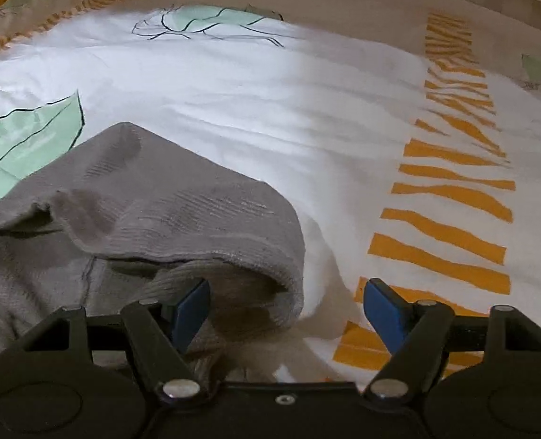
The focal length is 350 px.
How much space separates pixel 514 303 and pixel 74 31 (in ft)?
2.575

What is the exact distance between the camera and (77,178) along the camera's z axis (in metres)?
0.223

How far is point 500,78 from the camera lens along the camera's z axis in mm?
427

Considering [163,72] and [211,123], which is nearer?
[211,123]

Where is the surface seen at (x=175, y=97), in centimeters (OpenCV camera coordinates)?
(-10.2, -12.9, 34.9)

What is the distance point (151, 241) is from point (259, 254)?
0.055m

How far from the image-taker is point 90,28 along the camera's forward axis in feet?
1.845

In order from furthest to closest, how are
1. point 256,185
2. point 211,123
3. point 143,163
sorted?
point 211,123, point 143,163, point 256,185

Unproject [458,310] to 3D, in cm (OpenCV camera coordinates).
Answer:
(10.5, 5.2, 17.4)

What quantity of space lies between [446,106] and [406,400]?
369 millimetres

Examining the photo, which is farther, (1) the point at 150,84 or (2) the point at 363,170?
(1) the point at 150,84

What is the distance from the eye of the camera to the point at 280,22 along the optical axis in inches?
19.63

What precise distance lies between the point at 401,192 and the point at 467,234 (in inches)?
2.25

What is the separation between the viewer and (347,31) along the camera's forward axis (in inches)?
19.60

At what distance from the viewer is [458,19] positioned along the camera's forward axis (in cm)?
58.1

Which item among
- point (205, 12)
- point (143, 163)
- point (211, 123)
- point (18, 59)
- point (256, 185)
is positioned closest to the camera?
point (256, 185)

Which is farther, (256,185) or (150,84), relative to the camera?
(150,84)

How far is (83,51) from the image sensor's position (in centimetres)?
39.7

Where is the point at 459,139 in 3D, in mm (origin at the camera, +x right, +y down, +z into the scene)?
(177, -75, 292)

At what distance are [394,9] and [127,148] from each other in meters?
0.614

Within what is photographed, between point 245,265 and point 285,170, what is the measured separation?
12.4cm

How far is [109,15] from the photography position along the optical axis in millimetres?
621

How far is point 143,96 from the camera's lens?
1.168 feet
